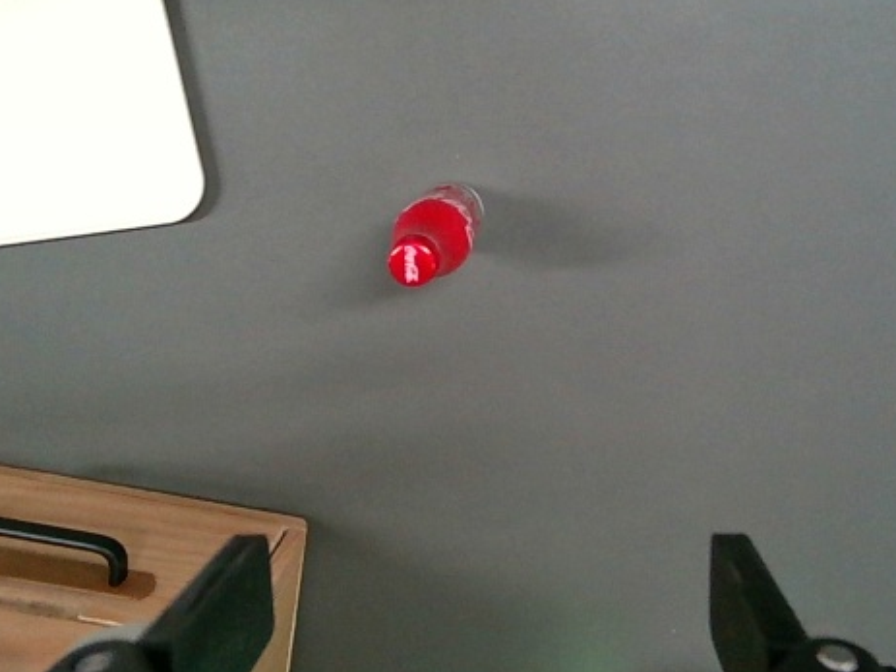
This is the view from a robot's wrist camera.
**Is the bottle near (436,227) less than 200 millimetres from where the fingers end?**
no

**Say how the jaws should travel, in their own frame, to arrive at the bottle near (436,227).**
47 millimetres to the left, 54 millimetres up, 299 millimetres forward

